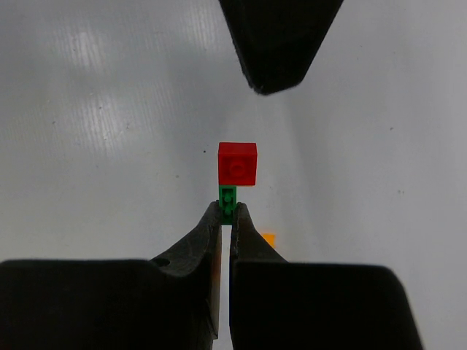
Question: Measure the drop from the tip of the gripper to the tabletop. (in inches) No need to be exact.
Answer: about 7 in

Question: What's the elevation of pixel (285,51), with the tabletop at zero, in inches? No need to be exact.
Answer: about 10 in

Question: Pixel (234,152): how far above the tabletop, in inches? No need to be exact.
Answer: about 8 in

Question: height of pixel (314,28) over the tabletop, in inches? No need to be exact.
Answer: about 11 in

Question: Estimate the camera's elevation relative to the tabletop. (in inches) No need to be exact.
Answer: about 13 in

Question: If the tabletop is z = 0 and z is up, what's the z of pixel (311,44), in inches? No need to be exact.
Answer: about 10 in

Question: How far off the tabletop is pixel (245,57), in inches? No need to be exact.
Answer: about 10 in

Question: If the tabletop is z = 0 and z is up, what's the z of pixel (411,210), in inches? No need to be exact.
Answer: about 0 in

